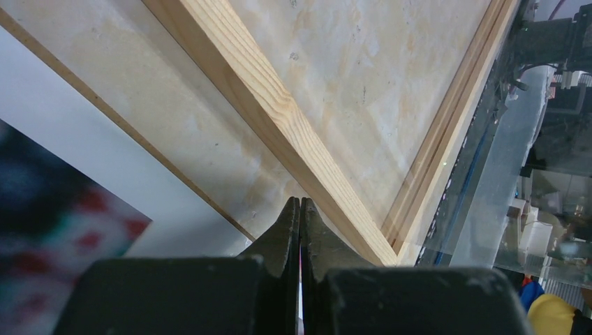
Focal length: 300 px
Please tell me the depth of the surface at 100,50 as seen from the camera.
90mm
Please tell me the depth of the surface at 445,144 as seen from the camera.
289mm
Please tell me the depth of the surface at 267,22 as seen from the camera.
134mm
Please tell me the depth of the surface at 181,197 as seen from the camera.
114mm
